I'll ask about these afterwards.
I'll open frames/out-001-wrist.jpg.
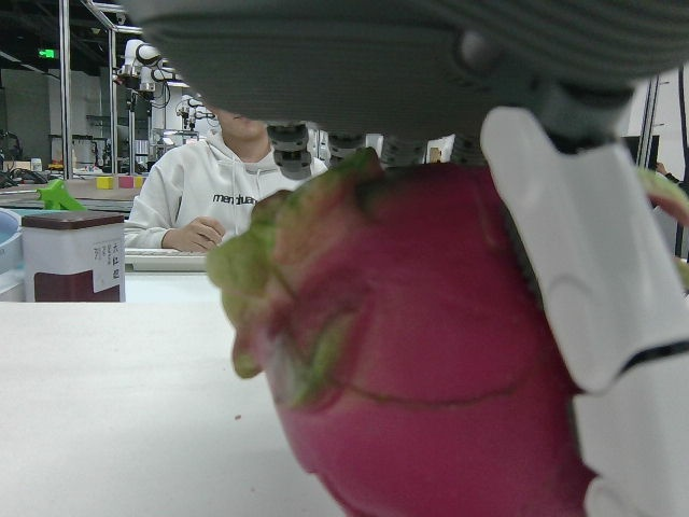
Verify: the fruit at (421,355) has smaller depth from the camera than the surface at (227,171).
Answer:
yes
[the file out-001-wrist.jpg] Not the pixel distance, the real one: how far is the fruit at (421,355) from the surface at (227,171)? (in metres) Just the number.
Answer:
1.270
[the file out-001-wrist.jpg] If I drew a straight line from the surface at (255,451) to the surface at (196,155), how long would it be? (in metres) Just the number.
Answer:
1.207
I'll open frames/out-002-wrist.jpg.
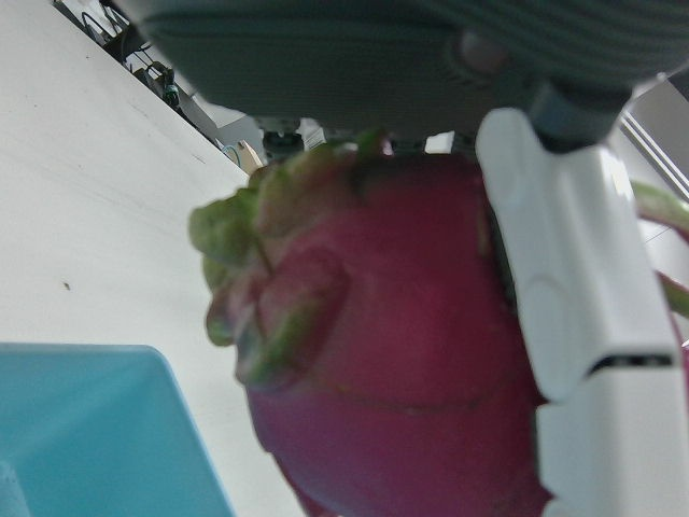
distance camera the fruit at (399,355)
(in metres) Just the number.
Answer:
0.094
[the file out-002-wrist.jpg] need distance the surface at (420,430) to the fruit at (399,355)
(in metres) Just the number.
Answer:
0.015
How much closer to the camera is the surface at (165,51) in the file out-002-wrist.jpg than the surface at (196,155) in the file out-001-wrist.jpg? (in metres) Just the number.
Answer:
1.223
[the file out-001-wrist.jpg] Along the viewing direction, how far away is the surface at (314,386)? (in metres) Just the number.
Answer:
0.100
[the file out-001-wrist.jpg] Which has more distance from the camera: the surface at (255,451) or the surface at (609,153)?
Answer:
surface at (255,451)
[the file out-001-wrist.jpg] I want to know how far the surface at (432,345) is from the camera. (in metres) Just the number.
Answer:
0.094
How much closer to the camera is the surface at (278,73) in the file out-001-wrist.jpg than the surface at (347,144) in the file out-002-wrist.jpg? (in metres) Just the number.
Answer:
0.021
